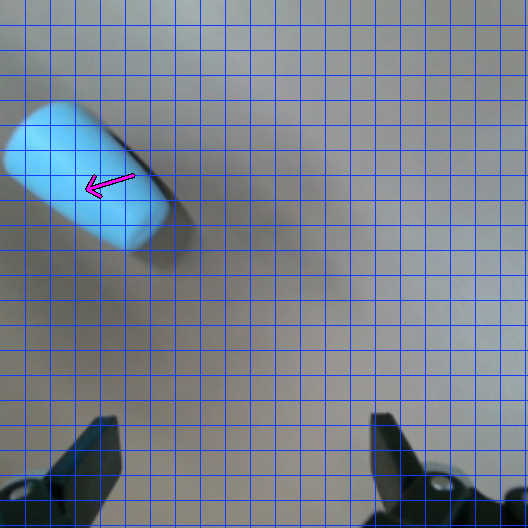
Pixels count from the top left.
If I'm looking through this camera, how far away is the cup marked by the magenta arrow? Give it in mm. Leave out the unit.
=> 299
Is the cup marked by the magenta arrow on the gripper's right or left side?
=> left
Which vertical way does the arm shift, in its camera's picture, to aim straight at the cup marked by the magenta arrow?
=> up
